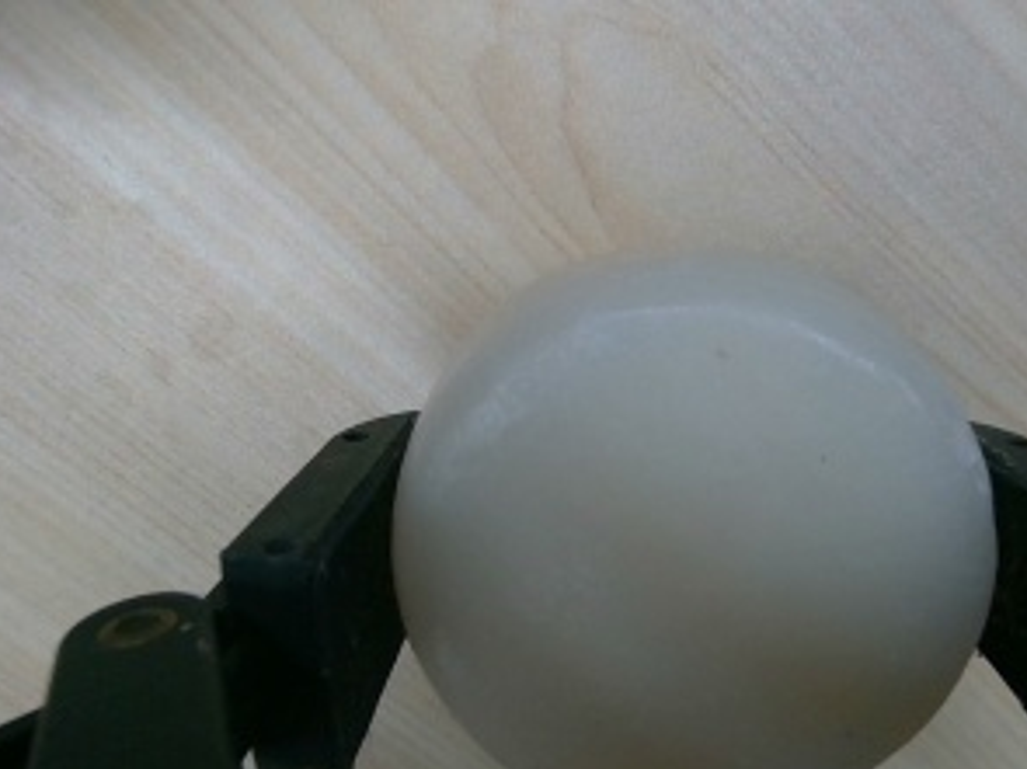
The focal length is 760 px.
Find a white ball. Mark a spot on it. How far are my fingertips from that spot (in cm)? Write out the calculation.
Where the fingertips would meet: at (667, 461), depth ≈ 11.2 cm
White ball: at (694, 513), depth ≈ 7.3 cm
Ahead = object depth − fingertip depth = 7.3 − 11.2 = -3.9 cm
Right of the fingertips ≈ -0.1 cm
Down from the fingertips ≈ 0.3 cm
Distance = √(ahead² + right² + down²) = √((-3.9)² + (-0.1)² + 0.3²) = 3.9 cm
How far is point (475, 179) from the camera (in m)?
0.125
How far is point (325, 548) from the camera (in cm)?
6.8
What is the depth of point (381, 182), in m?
0.125
